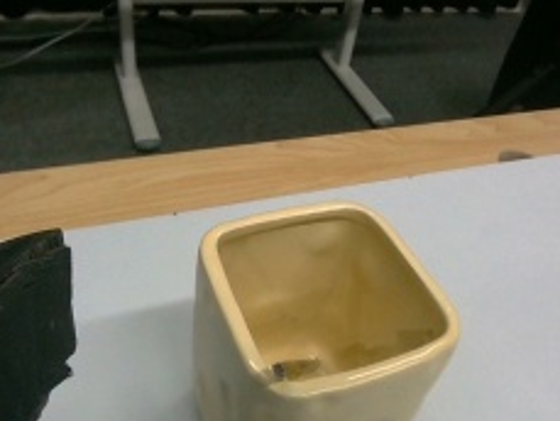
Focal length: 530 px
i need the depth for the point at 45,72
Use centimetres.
Roughly 171.0 centimetres.

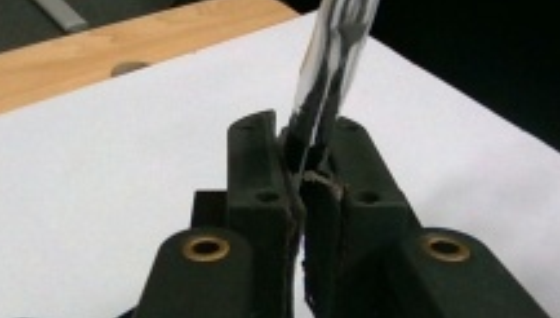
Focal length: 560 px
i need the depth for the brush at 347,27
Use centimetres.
Roughly 7.6 centimetres.

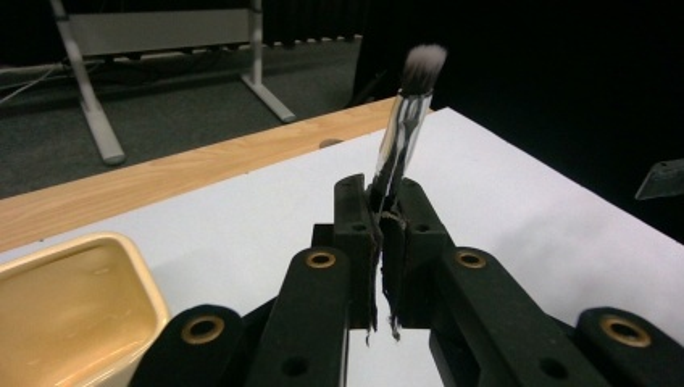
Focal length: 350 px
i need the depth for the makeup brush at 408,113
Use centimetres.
Roughly 7.5 centimetres.

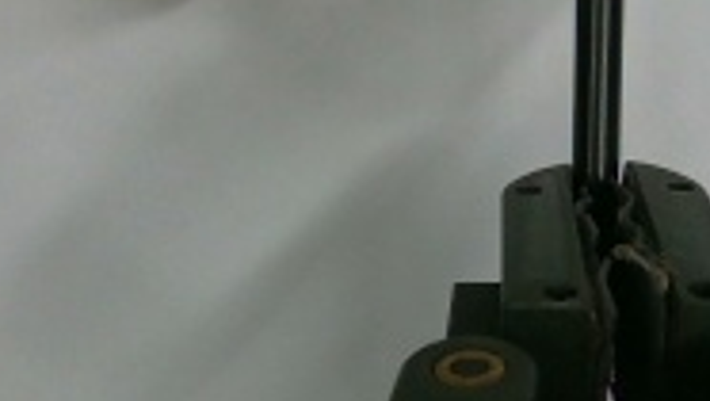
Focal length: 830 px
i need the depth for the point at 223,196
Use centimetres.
Roughly 15.7 centimetres.

